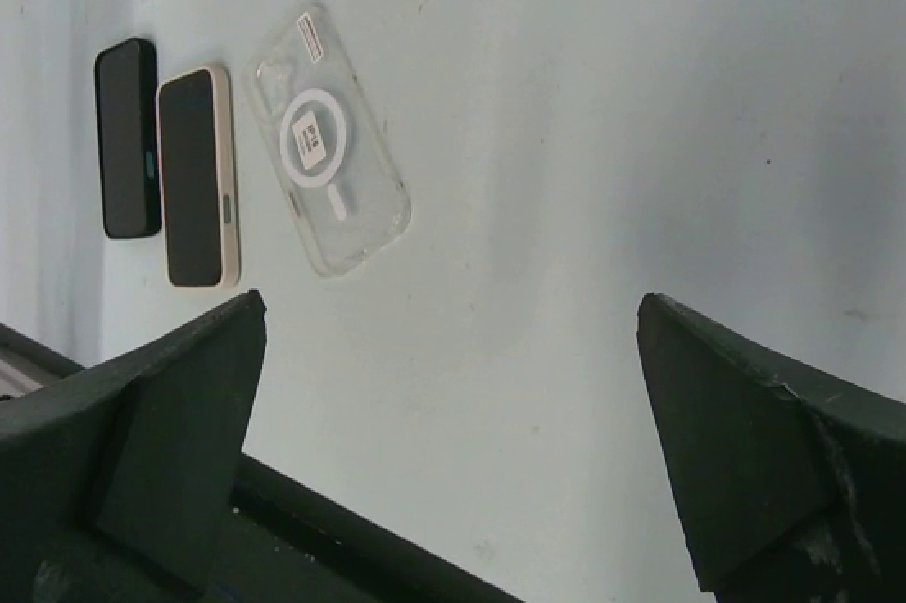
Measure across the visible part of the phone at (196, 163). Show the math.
Actual span: about 14.5 cm
Endpoints: (191, 72), (203, 286)
Apparent span = sqrt((203 - 191)^2 + (286 - 72)^2) = 214 px
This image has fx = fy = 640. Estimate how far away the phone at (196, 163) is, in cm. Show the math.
Depth = focal length * actual span / apparent span = 640 * 14.5 / 214 = 43.4 cm
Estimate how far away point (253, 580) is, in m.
0.423
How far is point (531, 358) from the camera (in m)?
0.295
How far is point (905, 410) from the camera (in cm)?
8.2
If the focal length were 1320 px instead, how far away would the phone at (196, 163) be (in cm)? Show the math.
Depth = focal length * actual span / apparent span = 1320 * 14.5 / 214 = 89.4 cm
